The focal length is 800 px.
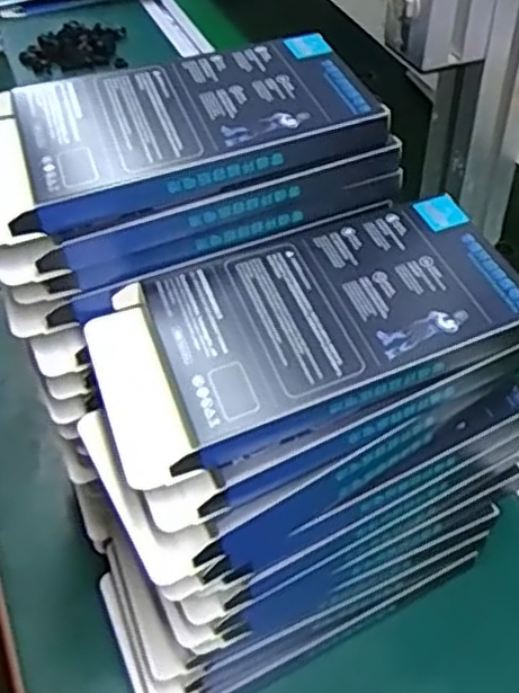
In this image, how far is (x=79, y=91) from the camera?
392 mm

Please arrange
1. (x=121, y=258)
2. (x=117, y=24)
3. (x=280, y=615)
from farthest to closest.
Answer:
(x=117, y=24), (x=280, y=615), (x=121, y=258)

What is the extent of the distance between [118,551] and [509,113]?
33.2 cm

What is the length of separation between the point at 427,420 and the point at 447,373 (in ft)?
0.096

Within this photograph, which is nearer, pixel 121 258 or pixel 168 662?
pixel 121 258

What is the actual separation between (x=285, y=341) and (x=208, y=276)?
5.9 centimetres

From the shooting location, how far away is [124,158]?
0.361m

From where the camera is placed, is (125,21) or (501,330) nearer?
(501,330)

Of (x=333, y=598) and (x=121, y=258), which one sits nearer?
(x=121, y=258)

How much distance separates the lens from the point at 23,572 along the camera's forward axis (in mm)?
505

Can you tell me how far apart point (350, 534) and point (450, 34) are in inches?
9.89

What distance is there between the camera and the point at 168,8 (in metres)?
0.979

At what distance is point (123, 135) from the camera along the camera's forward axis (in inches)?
14.57

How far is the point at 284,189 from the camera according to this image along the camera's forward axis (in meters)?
0.374

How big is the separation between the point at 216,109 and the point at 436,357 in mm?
158

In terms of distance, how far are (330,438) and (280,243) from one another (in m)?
0.101

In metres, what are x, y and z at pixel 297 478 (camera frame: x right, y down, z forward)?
(0.017, 0.054, 0.349)

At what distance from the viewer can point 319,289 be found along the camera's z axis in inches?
14.58

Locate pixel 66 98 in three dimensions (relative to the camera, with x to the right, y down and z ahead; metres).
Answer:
(-0.094, -0.121, 0.387)

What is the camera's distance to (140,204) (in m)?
0.358

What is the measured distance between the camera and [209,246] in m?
0.386

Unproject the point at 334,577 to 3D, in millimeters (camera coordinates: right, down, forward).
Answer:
(39, 113, 417)

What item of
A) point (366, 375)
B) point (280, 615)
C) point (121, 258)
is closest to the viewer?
point (366, 375)
